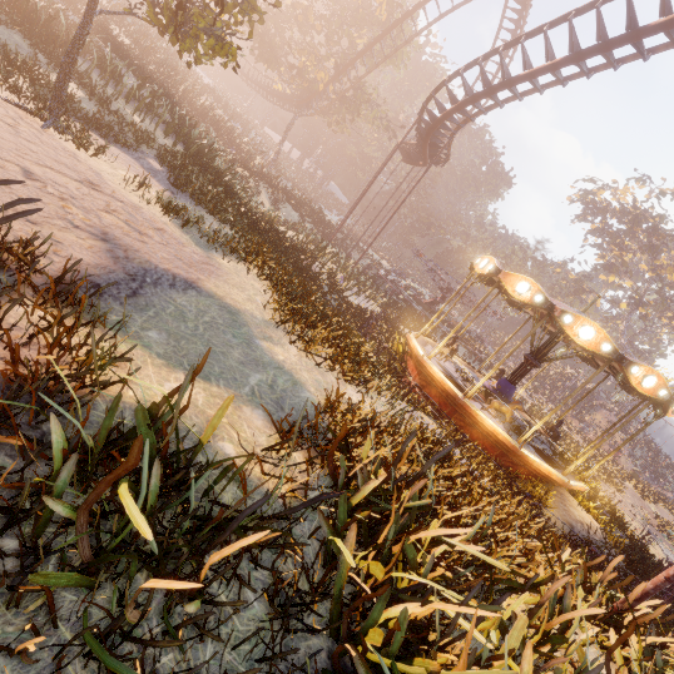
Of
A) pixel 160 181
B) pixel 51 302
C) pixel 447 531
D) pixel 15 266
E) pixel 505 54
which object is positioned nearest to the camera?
pixel 447 531

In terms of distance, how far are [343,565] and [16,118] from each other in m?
9.49

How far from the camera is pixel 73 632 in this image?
6.41 feet

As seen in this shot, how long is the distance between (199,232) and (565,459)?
13.8m

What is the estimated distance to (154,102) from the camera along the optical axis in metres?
15.7

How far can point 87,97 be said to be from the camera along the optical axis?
11.4 metres

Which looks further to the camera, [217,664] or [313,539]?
[313,539]

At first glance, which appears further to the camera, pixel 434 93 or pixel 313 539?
pixel 434 93

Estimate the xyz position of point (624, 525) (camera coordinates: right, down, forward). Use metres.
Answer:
(11.33, 7.51, 16.39)

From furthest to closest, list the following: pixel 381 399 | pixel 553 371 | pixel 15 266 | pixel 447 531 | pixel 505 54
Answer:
pixel 553 371
pixel 505 54
pixel 381 399
pixel 15 266
pixel 447 531

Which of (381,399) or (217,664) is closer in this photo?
(217,664)

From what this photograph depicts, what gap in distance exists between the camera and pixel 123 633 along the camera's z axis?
6.73ft

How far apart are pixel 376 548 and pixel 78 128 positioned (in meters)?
11.0

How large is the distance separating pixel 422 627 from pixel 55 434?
3.15 meters

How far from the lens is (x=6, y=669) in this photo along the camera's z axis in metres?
1.69

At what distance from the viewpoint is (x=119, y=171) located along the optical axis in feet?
29.0

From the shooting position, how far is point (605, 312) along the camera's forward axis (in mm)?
76245

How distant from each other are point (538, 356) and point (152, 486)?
14790 millimetres

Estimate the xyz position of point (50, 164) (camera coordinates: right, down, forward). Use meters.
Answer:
(-4.90, -2.93, 6.65)

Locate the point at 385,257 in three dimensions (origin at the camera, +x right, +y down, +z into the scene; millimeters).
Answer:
(6284, -10597, 54850)

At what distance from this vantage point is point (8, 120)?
274 inches

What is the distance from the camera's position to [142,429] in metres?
2.54

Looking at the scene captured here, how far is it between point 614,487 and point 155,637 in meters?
31.1
